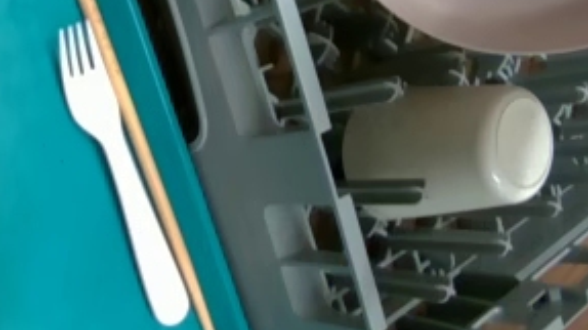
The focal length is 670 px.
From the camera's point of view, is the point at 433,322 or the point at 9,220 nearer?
the point at 9,220

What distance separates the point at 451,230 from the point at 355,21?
158mm

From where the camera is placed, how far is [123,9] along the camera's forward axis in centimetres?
32.0

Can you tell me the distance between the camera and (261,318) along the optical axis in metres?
0.36

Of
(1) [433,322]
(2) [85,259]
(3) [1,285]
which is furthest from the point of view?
(1) [433,322]

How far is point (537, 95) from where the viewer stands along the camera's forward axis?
1.695 feet

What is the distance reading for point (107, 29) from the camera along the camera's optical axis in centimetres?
32.3

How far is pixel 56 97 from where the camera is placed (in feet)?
1.01

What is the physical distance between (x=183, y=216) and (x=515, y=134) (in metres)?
0.17

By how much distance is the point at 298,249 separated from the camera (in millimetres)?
325

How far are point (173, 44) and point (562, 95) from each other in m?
0.32

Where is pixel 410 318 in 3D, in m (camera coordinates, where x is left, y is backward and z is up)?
(-0.070, -0.426, -0.096)

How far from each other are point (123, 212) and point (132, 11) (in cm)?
9.9

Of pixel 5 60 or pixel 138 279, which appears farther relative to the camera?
pixel 138 279

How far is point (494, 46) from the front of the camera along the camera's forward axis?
1.088ft

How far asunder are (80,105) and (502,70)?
0.31 m

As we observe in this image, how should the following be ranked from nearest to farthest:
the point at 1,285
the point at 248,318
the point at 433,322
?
the point at 1,285
the point at 248,318
the point at 433,322

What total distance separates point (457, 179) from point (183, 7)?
0.16m

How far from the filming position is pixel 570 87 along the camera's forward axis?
0.53m

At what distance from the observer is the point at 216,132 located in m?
0.33

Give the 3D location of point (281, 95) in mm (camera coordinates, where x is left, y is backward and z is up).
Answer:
(7, -315, 32)

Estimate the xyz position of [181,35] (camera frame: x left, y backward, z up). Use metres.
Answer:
(0.054, -0.316, 0.061)

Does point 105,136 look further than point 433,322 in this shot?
No
